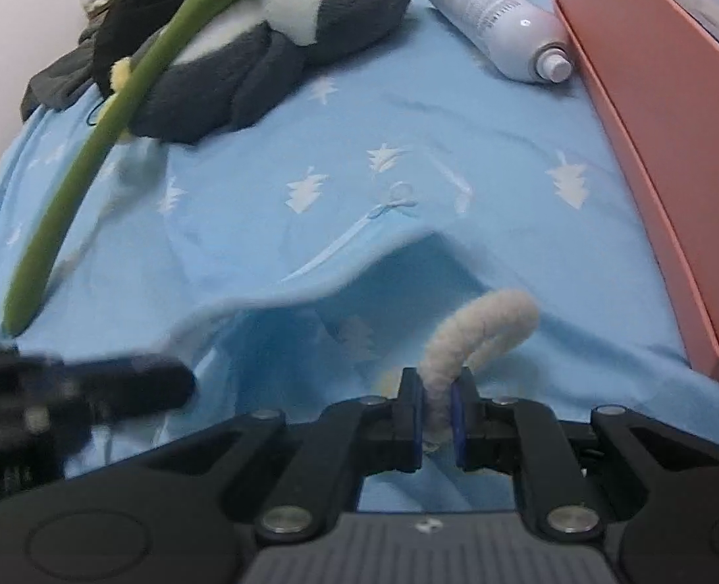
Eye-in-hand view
[request] Give me the depth of the point at (37, 301).
[reply] ~36.2 centimeters
[request] Which one is deeper in the image, the point at (330, 386) or the point at (537, 54)?
[reply] the point at (537, 54)
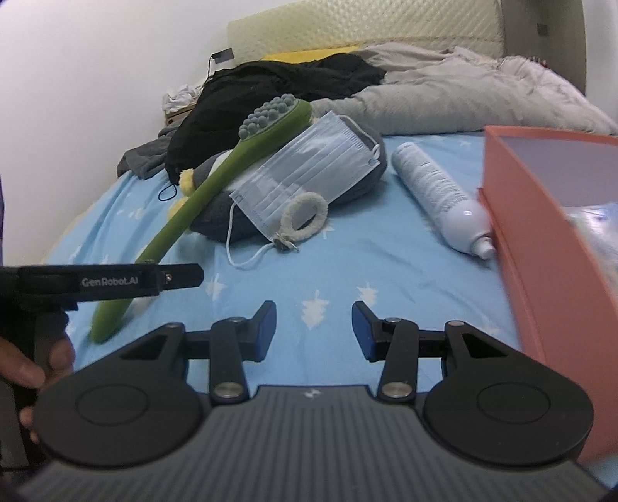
[request] Give me the depth of the point at (299, 165).
[reply] ~35.7 centimeters
[request] Which one is deeper in the image, the point at (227, 131) or the point at (162, 17)?
[reply] the point at (162, 17)
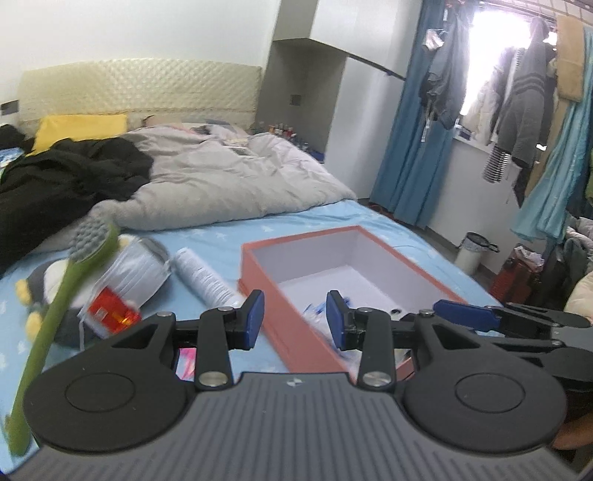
[request] Give me the depth of the point at (390, 275).
[reply] ~61.1 centimeters
[request] Which one is deeper in the image, the point at (132, 151) or the point at (319, 56)?
[reply] the point at (319, 56)
